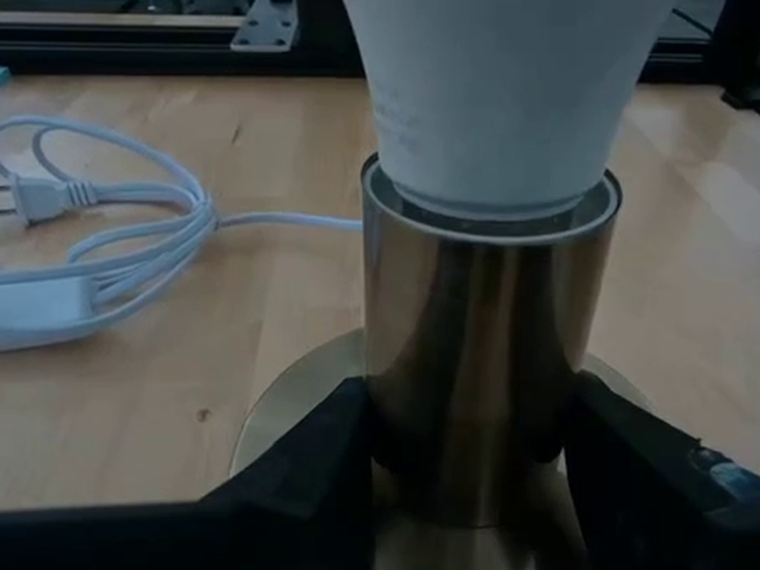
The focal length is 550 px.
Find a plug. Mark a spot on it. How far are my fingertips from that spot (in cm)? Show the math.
Where the fingertips would meet: pixel (470, 401), depth ~ 11.0 cm
Plug: pixel (44, 198), depth ~ 28.3 cm
Ahead = object depth - fingertip depth = 28.3 - 11.0 = 17.3 cm
Right of the fingertips ~ -20.8 cm
Down from the fingertips ~ -7.6 cm
Distance = sqrt(ahead**2 + right**2 + down**2) = sqrt(17.3**2 + (-20.8)**2 + (-7.6)**2) = 28.1 cm
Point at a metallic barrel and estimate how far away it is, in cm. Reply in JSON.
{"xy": [480, 287], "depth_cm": 7.2}
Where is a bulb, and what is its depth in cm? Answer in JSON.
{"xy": [504, 76], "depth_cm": 5.8}
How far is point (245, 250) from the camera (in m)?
0.276
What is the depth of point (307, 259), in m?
0.274
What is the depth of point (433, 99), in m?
0.062
